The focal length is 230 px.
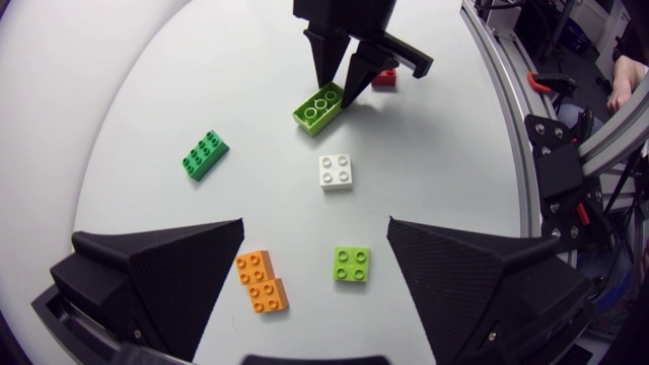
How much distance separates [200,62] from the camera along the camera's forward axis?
38.7 cm

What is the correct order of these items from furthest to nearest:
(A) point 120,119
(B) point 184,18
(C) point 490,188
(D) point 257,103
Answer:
(B) point 184,18 > (A) point 120,119 > (D) point 257,103 > (C) point 490,188

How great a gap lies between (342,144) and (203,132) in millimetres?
203

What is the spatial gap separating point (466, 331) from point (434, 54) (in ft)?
1.131

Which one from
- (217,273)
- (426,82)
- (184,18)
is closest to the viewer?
(217,273)

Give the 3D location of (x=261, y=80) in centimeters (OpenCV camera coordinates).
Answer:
(-7.8, -12.6, 32.2)

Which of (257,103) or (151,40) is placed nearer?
(257,103)

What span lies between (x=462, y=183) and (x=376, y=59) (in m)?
0.156

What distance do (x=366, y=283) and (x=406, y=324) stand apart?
0.205 ft

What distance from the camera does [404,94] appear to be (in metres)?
0.263

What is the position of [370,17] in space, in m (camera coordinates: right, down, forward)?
(0.049, -0.127, 0.166)

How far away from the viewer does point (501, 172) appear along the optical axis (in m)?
0.201

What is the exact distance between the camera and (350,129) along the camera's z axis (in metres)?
0.260

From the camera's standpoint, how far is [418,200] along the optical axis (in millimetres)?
215

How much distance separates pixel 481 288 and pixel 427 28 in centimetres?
39.5

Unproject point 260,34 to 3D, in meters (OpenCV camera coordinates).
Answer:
(-0.100, -0.243, 0.374)

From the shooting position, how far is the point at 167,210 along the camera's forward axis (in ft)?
0.901

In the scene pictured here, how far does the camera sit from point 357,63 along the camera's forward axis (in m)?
0.198

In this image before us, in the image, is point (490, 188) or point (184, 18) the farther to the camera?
point (184, 18)

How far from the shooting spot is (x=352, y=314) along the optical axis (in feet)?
0.612

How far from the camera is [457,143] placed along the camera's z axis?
22.6 centimetres

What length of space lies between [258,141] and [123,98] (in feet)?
1.613

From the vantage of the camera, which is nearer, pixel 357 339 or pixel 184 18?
pixel 357 339
